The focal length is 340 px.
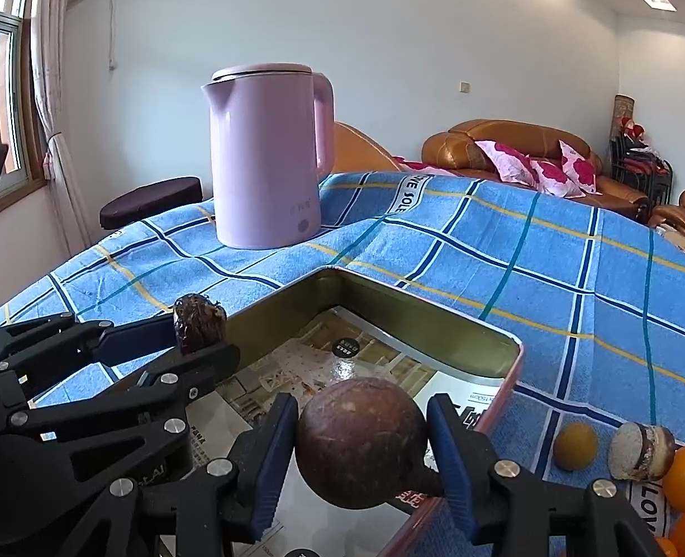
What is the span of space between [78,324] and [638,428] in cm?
29.1

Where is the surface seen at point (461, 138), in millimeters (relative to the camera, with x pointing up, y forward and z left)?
(1013, 2209, -828)

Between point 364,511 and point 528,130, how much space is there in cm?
304.6

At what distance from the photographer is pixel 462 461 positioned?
7.2 cm

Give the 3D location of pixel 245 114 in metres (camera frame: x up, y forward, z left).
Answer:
(0.177, 0.328, 0.105)

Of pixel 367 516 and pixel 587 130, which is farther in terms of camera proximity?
pixel 587 130

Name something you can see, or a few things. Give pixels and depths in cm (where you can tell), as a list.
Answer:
- round brown-purple fruit (360, 442): 9.2 cm
- cut fruit (641, 451)
- greenish fruit (575, 445): 13.0 cm
- tin (412, 308): 21.4 cm

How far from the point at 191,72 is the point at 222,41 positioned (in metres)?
0.277

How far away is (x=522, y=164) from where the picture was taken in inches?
77.61

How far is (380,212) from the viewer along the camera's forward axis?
1.424 feet

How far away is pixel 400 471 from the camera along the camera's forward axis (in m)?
0.092

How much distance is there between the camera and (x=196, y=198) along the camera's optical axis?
1.666 meters

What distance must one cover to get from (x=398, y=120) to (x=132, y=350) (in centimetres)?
251.1

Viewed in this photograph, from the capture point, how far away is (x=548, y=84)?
97.28 inches

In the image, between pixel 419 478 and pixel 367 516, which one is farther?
pixel 367 516

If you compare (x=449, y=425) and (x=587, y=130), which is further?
(x=587, y=130)

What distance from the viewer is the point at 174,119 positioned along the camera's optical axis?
1810 mm

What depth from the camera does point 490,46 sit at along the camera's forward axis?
219.0cm
